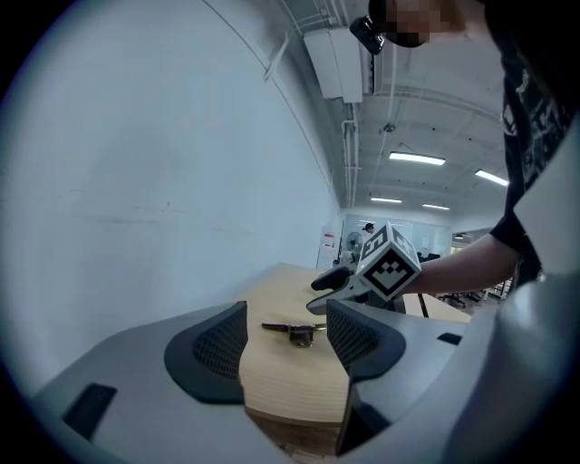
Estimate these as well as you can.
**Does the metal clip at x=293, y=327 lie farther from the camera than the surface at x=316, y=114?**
No.

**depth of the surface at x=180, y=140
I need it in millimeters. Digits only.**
365

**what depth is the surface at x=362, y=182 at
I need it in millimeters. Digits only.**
5016

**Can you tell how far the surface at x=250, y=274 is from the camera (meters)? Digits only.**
0.83

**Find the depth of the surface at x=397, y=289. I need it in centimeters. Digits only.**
15

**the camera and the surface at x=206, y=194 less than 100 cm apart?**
Yes.

